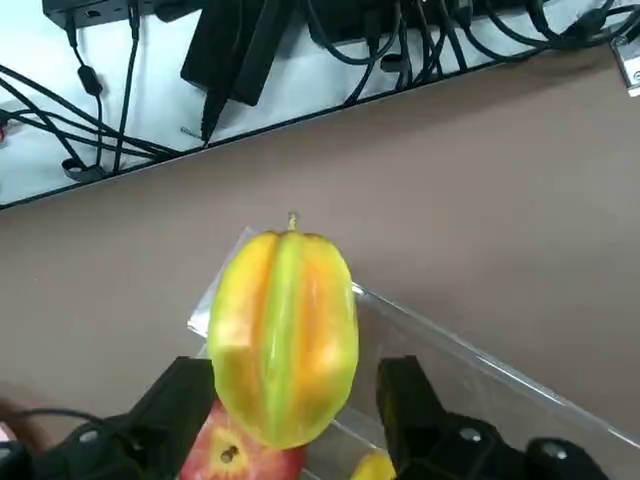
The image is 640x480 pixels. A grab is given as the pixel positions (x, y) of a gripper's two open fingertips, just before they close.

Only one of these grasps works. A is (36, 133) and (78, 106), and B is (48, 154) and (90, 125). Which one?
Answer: B

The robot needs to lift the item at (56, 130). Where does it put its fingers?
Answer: [[47, 136], [85, 141]]

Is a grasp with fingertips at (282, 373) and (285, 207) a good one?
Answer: No

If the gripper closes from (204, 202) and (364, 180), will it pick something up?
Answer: No

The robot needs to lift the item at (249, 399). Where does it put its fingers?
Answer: [[198, 333], [373, 331]]

